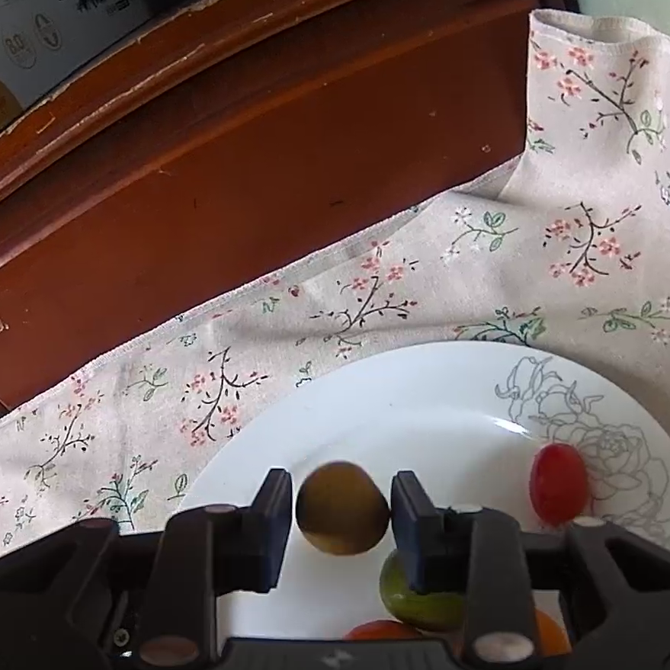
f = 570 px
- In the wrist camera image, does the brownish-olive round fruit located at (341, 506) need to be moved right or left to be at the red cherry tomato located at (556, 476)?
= right
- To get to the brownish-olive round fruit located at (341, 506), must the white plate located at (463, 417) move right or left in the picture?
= left
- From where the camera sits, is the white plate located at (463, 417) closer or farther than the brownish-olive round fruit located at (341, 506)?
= farther
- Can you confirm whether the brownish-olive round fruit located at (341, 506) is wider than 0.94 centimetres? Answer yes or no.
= yes
